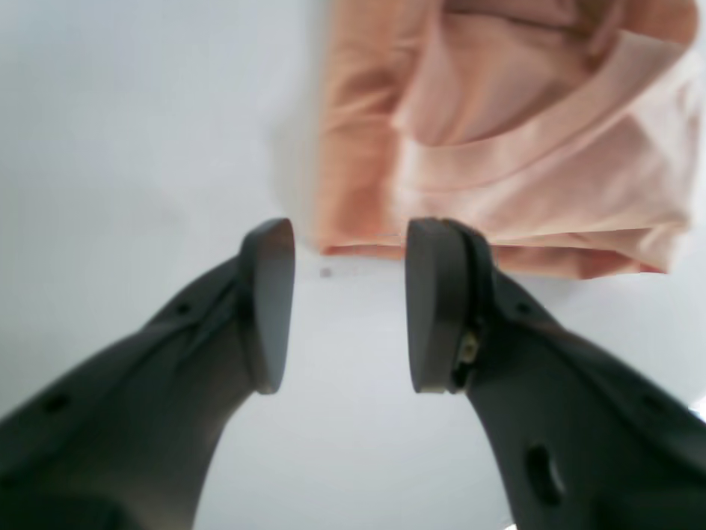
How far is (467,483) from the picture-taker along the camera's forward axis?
8.94 inches

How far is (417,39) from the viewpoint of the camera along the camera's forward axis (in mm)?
212

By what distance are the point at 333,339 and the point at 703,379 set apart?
294 millimetres

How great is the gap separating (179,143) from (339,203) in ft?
0.27

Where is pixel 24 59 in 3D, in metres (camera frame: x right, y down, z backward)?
(-0.148, -0.093, -0.185)

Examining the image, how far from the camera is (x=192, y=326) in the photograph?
7.8 centimetres

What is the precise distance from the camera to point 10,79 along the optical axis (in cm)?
18.3

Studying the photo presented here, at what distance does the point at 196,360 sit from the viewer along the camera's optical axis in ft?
0.24

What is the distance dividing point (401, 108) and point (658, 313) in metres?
0.24

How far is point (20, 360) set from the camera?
0.567 feet

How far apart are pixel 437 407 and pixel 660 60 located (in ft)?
0.73

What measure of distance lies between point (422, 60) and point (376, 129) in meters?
0.04

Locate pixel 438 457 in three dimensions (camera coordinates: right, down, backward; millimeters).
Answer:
(48, 108, -225)

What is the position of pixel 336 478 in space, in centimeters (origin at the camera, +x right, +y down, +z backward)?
(-0.8, 11.0, -20.7)

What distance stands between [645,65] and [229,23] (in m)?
0.22

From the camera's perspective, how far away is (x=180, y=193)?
0.20m

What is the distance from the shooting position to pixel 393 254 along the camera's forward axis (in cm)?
22.1

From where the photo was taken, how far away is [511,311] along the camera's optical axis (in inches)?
3.18
